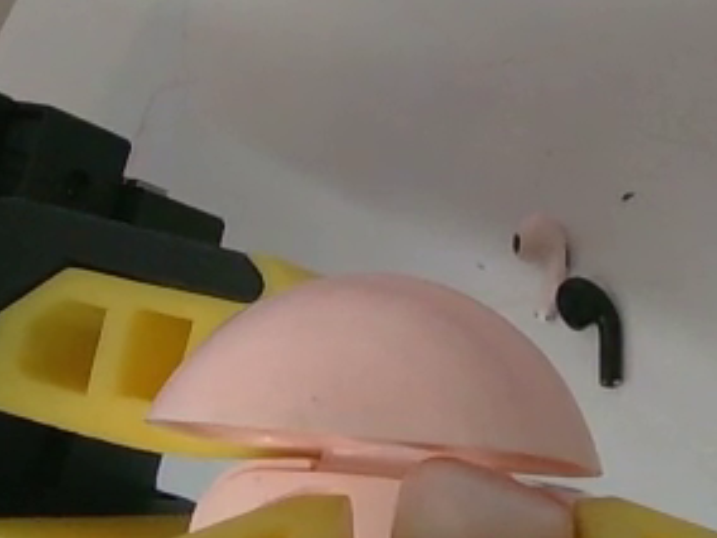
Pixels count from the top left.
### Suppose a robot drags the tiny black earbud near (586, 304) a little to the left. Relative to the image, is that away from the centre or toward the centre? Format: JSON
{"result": "toward the centre"}

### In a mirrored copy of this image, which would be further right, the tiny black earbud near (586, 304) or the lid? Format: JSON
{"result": "the lid"}

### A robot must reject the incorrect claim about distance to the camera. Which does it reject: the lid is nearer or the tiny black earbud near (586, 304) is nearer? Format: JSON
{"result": "the tiny black earbud is nearer"}

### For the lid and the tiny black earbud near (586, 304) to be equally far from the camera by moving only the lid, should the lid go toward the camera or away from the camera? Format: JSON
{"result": "away from the camera"}

